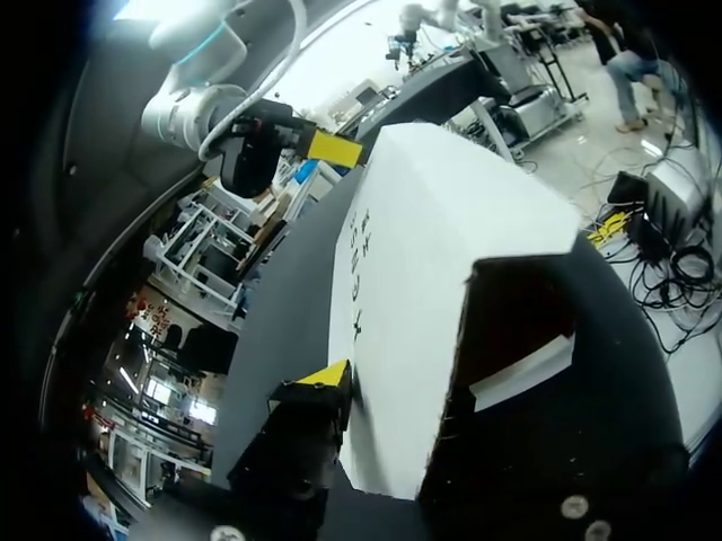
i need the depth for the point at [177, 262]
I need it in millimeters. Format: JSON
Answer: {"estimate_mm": 2247}
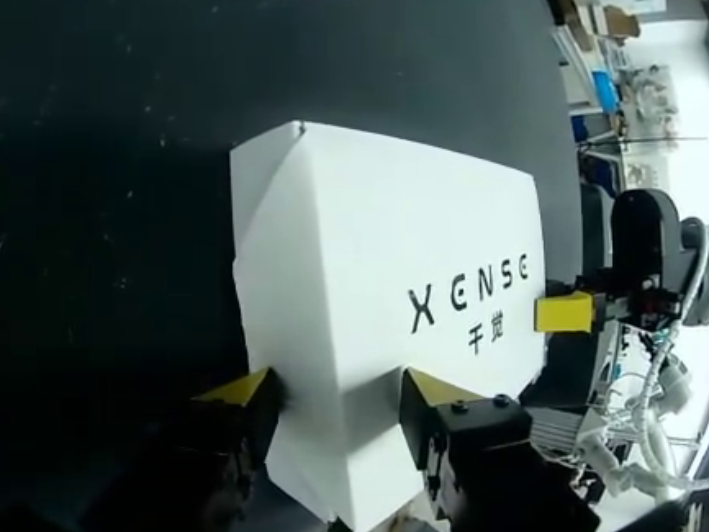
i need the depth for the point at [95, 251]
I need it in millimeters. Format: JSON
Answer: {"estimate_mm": 85}
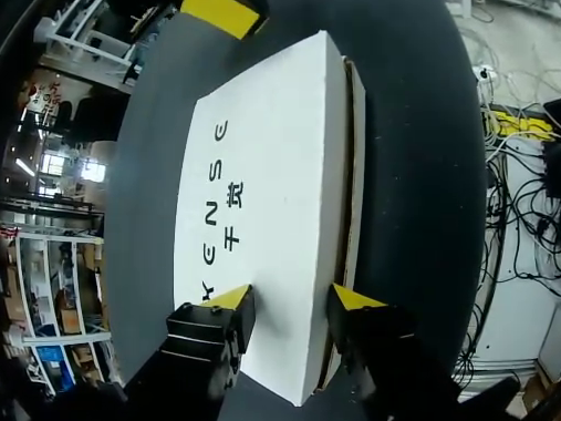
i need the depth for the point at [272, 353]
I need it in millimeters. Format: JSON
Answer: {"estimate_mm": 110}
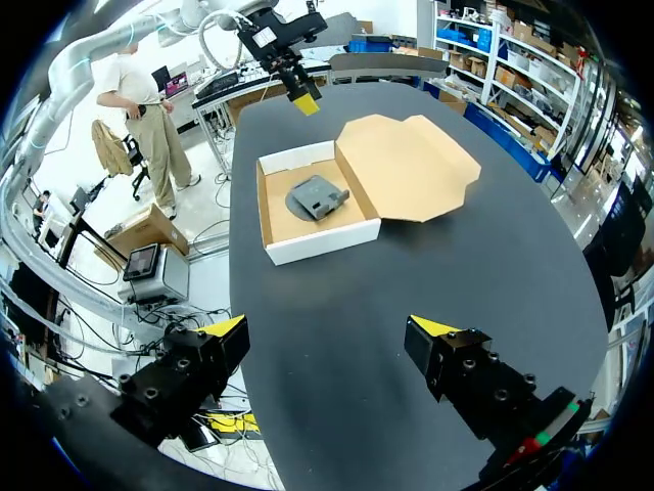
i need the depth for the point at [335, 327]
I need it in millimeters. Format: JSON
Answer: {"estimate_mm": 224}
